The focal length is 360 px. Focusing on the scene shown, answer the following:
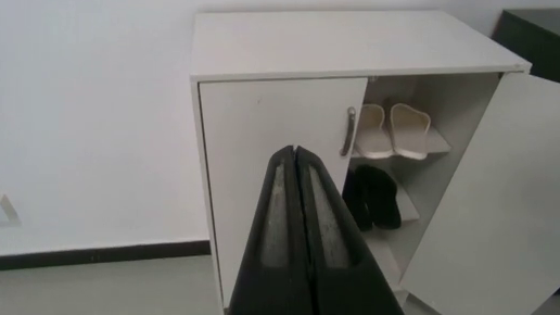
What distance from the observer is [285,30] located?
0.626m

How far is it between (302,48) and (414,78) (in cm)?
43.2

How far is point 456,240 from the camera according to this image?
79.4 cm

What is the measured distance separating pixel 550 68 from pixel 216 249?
74.3 cm

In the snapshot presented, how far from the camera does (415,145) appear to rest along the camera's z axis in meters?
0.733

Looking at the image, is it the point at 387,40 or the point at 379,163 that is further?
the point at 379,163

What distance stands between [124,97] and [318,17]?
0.460 metres

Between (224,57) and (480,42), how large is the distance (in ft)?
1.468

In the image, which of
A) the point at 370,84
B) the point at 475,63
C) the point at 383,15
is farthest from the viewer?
the point at 370,84

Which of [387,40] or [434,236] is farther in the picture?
[434,236]

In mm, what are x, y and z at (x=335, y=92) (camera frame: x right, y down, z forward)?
(82, -95, 533)

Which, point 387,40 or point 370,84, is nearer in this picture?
point 387,40

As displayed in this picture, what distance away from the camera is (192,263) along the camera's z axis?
3.792 feet

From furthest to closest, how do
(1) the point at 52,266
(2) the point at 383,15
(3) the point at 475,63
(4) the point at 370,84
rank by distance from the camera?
(1) the point at 52,266
(4) the point at 370,84
(2) the point at 383,15
(3) the point at 475,63

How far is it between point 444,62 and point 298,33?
0.239 m

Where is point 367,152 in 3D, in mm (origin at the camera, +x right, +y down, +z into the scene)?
(170, -9, 701)

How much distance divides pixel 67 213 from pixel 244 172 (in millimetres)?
697

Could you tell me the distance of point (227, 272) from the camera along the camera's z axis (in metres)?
0.768

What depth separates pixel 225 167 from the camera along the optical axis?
1.888 ft

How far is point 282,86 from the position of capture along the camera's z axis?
0.508 m

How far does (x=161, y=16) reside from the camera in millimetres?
711

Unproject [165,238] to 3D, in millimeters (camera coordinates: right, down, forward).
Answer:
(-369, 261, 1116)

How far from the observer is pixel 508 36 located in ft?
2.642
